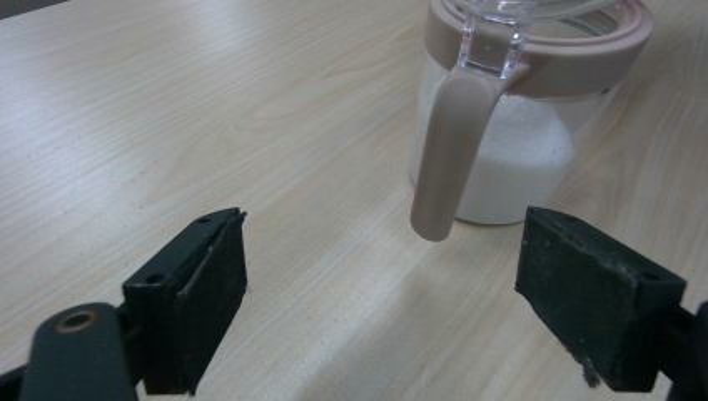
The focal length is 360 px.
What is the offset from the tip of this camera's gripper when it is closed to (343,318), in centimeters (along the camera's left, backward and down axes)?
(1.4, -4.2, 4.3)

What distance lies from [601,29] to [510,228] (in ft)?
0.309

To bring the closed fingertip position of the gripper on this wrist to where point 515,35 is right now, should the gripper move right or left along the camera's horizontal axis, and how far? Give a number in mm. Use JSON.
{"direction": "right", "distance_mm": 38}

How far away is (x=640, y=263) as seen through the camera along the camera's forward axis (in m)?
0.068

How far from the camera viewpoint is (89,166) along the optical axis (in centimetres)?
21.9

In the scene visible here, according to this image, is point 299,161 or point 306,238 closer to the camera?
point 306,238

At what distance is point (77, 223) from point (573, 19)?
263 millimetres

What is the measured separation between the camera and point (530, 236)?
92 mm

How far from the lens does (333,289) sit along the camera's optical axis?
16.5 centimetres

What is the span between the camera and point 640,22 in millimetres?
124

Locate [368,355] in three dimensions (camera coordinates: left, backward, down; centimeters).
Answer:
(-0.6, -14.6, 6.2)

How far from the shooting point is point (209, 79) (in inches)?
11.13

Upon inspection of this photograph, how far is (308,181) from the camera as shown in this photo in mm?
209

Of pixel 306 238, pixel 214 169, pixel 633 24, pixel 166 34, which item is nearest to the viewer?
pixel 633 24

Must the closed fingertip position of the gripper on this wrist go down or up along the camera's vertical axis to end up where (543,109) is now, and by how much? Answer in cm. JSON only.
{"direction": "up", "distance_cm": 4.1}

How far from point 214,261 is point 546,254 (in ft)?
0.250

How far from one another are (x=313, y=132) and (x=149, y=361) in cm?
18.7

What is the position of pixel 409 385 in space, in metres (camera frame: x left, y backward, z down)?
(-0.021, -0.138, 0.070)

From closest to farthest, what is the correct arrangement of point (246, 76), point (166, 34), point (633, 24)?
point (633, 24)
point (246, 76)
point (166, 34)

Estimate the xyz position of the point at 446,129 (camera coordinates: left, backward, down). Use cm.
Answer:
(-2.9, -11.6, -2.3)

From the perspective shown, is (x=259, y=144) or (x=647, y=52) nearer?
(x=259, y=144)

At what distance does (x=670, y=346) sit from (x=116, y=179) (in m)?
0.248

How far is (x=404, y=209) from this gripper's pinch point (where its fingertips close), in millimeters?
83

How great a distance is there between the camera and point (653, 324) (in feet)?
0.211

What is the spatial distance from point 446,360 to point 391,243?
0.193ft

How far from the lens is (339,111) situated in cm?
25.2

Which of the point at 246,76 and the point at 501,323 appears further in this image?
the point at 246,76
